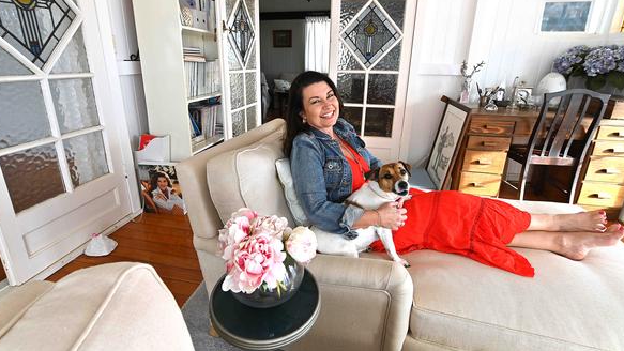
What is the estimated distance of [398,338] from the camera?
1030mm

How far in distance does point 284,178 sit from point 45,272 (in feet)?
5.03

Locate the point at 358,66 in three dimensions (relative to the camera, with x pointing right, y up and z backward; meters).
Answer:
(0.41, 0.96, -2.87)

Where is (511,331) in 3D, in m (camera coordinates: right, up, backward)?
(0.58, -0.45, -0.95)

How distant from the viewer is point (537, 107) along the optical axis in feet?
8.31

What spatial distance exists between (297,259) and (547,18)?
299 centimetres

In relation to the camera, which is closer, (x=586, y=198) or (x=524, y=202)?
(x=524, y=202)

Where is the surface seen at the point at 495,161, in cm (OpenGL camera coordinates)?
(136, 11, -241)

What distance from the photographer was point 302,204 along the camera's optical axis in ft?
4.02

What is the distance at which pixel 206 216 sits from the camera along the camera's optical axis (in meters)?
1.14

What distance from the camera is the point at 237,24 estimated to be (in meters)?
2.61

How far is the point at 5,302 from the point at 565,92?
2.69 m

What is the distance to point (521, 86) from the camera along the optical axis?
8.70ft

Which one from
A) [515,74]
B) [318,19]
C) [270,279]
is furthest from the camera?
[318,19]

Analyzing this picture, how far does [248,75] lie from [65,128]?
156 centimetres

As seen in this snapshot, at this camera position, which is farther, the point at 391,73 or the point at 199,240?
the point at 391,73

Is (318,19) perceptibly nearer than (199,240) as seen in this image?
No

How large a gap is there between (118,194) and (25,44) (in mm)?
1016

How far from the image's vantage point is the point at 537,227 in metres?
1.38

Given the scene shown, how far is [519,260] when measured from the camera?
1.18m

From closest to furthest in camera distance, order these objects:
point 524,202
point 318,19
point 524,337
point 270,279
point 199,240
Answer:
point 270,279, point 524,337, point 199,240, point 524,202, point 318,19

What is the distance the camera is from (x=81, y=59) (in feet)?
6.35

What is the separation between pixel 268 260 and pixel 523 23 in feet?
9.68
